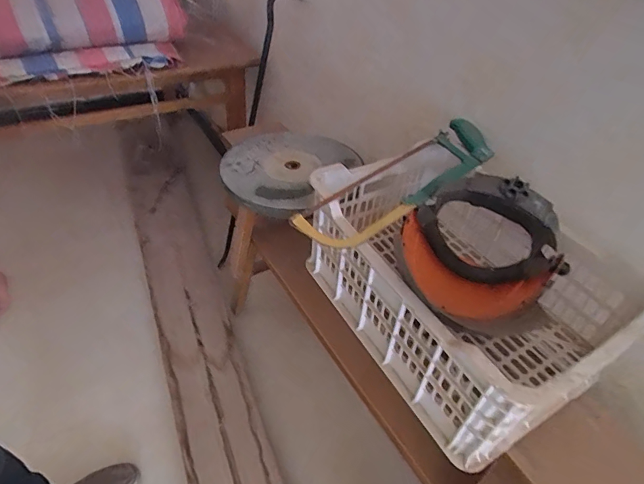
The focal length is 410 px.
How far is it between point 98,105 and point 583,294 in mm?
1423

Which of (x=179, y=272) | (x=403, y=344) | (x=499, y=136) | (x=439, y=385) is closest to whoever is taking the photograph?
(x=439, y=385)

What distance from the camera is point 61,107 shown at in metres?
1.26

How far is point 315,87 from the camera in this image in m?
1.46

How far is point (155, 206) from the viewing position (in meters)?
1.94

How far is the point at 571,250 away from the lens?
0.67 m

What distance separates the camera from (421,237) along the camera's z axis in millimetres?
739

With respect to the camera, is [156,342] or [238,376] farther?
[156,342]

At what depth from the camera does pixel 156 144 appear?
89.48 inches

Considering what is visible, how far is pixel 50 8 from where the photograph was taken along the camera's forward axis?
123.0cm

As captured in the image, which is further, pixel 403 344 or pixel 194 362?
pixel 194 362

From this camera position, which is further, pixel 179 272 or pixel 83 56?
pixel 179 272

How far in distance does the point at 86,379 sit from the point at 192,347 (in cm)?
37.7

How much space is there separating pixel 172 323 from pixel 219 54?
3.547 feet

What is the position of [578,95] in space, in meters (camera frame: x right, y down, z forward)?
(0.372, -0.213, 0.601)

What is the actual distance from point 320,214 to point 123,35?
41.60 inches

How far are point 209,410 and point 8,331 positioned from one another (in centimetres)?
78.0

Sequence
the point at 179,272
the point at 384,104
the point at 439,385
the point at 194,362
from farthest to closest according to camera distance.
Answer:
the point at 179,272, the point at 194,362, the point at 384,104, the point at 439,385

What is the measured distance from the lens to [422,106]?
1.00 m

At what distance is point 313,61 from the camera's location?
1.44 meters

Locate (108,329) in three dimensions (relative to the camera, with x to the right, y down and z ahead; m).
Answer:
(-0.756, 0.310, 1.464)

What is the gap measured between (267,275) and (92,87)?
0.81 metres

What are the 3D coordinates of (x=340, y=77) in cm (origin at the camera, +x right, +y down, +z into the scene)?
(5.9, -53.1, 134.2)
